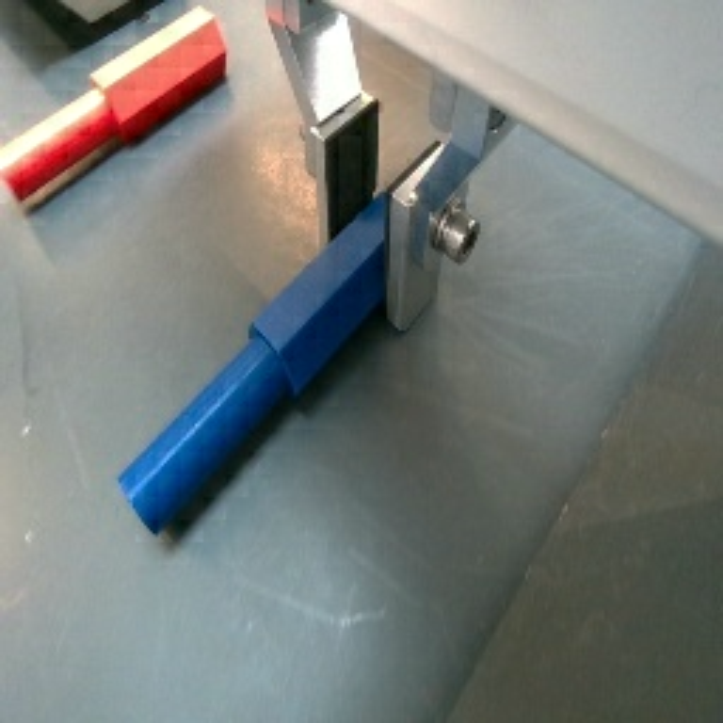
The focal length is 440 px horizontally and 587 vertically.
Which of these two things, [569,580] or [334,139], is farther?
[334,139]

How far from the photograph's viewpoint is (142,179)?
0.593ft

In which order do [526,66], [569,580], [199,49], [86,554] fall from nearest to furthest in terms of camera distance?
[526,66] → [569,580] → [86,554] → [199,49]

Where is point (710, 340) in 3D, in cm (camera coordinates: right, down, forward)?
(9.2, -0.4, 11.3)

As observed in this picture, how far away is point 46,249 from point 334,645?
0.499 feet

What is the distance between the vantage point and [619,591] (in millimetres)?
85

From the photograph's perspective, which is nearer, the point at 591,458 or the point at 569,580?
the point at 569,580

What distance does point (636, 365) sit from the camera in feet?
0.439

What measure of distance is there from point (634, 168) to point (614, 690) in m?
0.064

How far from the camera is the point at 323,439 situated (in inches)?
5.02

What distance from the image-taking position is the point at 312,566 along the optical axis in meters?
0.113

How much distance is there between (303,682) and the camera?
0.333 feet

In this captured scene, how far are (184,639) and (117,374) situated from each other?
0.223ft

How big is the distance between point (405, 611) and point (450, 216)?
0.260ft

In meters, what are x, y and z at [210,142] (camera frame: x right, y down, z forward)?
(-0.062, -0.071, 0.189)

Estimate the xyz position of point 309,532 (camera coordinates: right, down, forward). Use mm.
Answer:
(-12, 34, 116)

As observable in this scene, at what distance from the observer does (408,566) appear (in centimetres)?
11.2

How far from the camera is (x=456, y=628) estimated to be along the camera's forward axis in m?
0.105

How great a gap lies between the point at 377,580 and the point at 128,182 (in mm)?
155

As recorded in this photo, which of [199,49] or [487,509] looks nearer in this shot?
[487,509]

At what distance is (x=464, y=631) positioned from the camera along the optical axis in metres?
0.105

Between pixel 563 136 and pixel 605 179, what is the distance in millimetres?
126

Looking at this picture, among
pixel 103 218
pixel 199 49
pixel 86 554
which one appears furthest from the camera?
pixel 199 49
